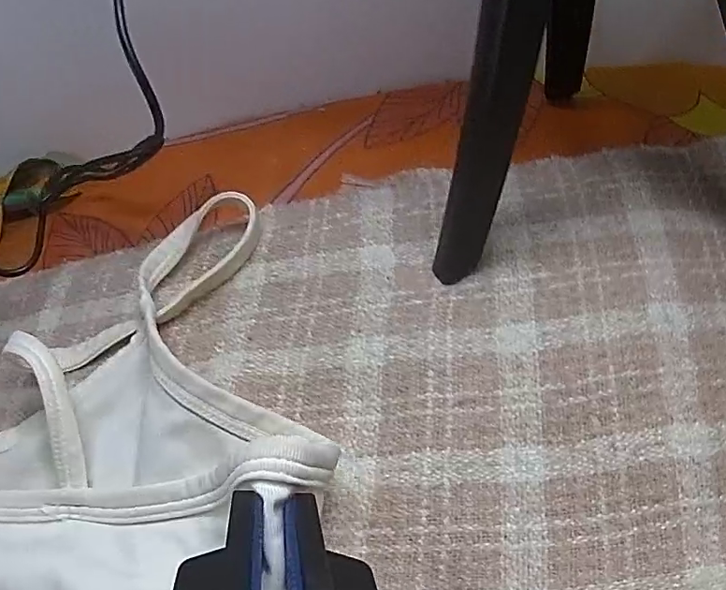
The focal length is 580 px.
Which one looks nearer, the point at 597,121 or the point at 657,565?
the point at 657,565

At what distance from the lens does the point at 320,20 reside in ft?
0.705

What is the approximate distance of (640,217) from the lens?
6.72 inches

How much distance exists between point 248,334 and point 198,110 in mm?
133

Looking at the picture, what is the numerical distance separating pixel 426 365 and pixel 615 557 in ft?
0.244

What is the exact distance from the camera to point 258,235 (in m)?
0.202

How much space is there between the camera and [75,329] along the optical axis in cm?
20.9

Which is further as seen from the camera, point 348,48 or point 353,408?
point 348,48

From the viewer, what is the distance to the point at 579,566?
12.2cm

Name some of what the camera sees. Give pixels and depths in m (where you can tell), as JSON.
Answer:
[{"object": "ring-light tripod", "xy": [539, 35]}, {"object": "camisole", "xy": [34, 550], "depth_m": 0.143}]

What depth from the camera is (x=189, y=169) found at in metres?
0.257

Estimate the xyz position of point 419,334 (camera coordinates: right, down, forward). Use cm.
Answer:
(1.7, 1.1, 16.7)

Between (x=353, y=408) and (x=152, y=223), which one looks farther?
(x=152, y=223)

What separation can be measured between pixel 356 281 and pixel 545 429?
0.075 metres

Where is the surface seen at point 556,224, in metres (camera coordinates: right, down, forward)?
(0.062, -0.023, 0.176)

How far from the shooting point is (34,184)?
0.900 ft

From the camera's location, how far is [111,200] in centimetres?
26.1

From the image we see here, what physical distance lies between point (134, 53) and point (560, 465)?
232mm
